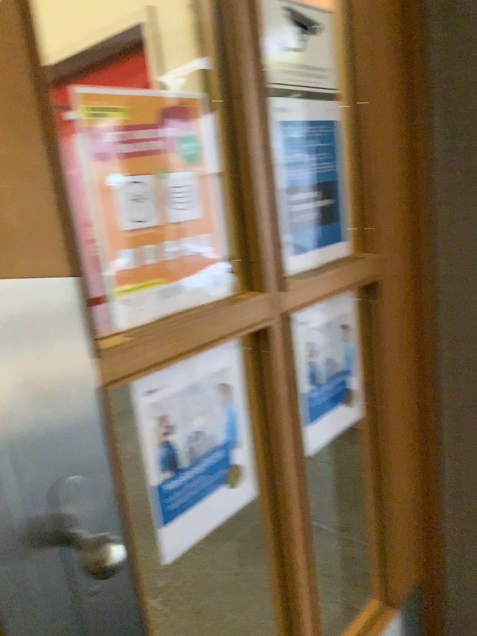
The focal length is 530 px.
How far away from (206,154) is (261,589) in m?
1.60

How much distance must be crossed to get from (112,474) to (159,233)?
1.06 feet

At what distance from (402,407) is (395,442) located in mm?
84

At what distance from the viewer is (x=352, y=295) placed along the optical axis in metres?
1.08

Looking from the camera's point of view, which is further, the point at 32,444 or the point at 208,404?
the point at 208,404

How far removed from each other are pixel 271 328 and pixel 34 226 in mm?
423

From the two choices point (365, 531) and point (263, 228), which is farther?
point (365, 531)

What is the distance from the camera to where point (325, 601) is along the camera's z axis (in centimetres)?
184

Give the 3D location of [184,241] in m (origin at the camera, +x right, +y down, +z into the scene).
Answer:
(-0.08, -0.10, 0.77)

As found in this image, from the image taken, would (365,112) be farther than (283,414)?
Yes

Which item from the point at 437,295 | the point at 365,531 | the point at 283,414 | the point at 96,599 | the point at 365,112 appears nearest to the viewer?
the point at 96,599

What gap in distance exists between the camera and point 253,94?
844 mm

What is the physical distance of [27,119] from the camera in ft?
1.95

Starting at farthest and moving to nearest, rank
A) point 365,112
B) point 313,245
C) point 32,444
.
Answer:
point 365,112
point 313,245
point 32,444

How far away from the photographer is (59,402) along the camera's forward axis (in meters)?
0.62

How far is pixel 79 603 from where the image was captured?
67 cm

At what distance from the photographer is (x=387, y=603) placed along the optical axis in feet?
4.51

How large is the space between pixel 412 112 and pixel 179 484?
0.91 meters

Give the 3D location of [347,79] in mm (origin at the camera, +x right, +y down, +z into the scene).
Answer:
(216, -453, 1036)

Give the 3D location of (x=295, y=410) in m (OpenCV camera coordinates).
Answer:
(0.10, 0.18, 0.95)

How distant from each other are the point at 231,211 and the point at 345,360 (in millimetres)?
419

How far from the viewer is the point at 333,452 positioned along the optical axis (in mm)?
1960

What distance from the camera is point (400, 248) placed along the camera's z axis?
116cm
